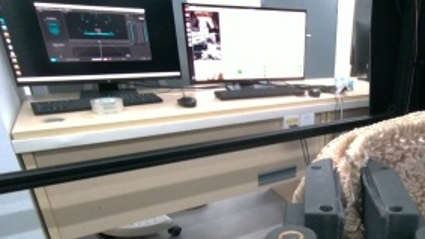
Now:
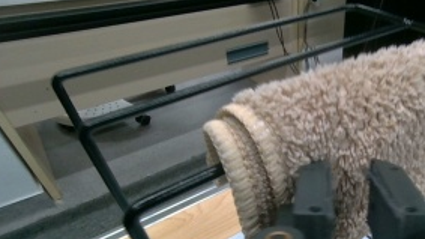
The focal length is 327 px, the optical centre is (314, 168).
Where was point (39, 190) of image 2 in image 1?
out of view
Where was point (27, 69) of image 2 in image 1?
[88, 191]
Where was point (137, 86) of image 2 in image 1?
[177, 204]
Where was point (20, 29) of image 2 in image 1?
[95, 169]
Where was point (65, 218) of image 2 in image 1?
out of view
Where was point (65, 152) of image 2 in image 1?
out of view
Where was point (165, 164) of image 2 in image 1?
out of view
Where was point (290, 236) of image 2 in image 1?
on the gripper
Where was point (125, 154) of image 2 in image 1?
out of view
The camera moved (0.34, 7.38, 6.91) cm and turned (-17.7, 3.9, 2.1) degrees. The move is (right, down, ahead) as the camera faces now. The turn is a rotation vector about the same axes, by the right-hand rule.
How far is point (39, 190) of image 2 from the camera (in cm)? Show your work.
Match in image 1: out of view, so can't triangulate
Estimated depth ≈ 116.8 cm
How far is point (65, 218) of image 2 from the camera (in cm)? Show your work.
Match in image 1: out of view, so can't triangulate
Estimated depth ≈ 117.9 cm
